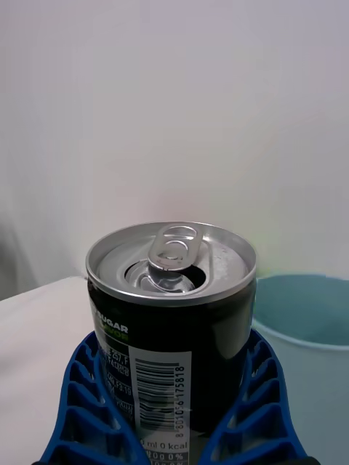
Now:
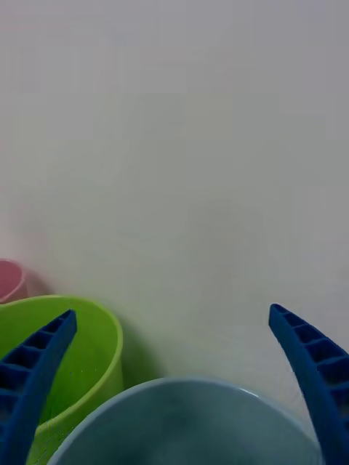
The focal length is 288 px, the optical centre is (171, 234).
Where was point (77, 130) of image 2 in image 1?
[228, 145]
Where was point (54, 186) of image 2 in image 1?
[206, 179]
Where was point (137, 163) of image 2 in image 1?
[268, 159]
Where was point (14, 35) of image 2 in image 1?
[189, 97]
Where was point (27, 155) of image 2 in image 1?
[188, 163]
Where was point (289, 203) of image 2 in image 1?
out of view
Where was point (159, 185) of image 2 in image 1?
[282, 170]
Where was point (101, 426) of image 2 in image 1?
[265, 283]
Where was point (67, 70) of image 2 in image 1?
[224, 113]
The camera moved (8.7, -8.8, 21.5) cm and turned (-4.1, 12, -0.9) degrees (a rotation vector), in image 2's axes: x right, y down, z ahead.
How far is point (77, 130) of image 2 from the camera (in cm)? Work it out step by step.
Same point in image 1: (228, 145)
Lens distortion: small
With the camera's turn undone = (228, 145) rotated by (4.1, -12, 0.9) degrees = (169, 124)
Parallax in x = 169 - 77 = 92 px
Pixels from centre = 169 - 171 = -2 px
Depth = (focal length * move right - pixels from centre * move ahead) / parallax = (288 * 8.7 - (-2) * 21.5) / 92 = (2505.6 - (-43)) / 92 = 2548.6 / 92 = 27.7 cm
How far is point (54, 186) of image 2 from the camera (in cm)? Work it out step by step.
Same point in image 1: (206, 179)
Lens distortion: small
With the camera's turn undone = (206, 179) rotated by (4.1, -12, 0.9) degrees = (147, 158)
Parallax in x = 147 - 54 = 93 px
Pixels from centre = 147 - 171 = -24 px
Depth = (focal length * move right - pixels from centre * move ahead) / parallax = (288 * 8.7 - (-24) * 21.5) / 93 = (2505.6 - (-516)) / 93 = 3021.6 / 93 = 32.5 cm
